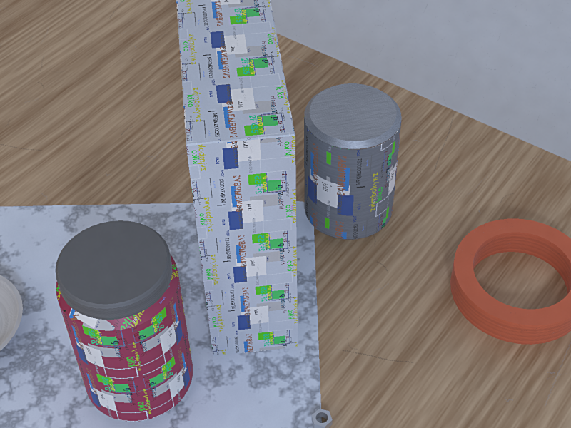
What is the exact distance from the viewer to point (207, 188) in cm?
57.5

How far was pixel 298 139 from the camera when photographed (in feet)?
2.84

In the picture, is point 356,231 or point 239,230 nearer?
point 239,230

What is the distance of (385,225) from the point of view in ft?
2.58

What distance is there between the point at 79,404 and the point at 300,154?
30.2cm

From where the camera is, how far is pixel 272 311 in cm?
67.3

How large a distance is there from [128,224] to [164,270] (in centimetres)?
4.7

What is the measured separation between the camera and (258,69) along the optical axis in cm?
59.2

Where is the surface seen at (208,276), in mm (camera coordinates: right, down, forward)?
(-51, 42, 637)

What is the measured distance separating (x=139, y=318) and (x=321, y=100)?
0.789 ft

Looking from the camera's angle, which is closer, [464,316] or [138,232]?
[138,232]

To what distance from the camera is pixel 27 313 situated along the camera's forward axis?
2.413ft

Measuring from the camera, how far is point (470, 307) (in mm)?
713

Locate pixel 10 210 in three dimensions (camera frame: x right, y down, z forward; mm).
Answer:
(-234, -3, 810)

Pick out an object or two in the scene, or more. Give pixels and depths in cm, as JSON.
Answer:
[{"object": "nut", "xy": [321, 414], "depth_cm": 66.7}, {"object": "can", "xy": [350, 160], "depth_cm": 70.9}]

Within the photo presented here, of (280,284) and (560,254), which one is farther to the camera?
(560,254)

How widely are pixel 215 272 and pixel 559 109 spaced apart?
52.28 inches

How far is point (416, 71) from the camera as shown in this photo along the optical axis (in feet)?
6.21
